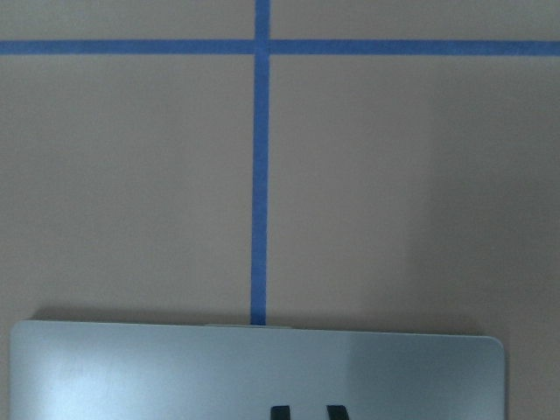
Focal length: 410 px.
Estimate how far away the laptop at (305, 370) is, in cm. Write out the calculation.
True span ~ 30.8 cm
Opposite edges: (10, 370), (504, 370)
Apparent span = 504 - 10 = 494 px
Distance = focal length * true span / apparent span = 410 * 30.8 / 494 = 25.6 cm
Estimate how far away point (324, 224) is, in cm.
26.1
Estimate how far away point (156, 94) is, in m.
0.269
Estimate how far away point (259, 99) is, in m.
0.264
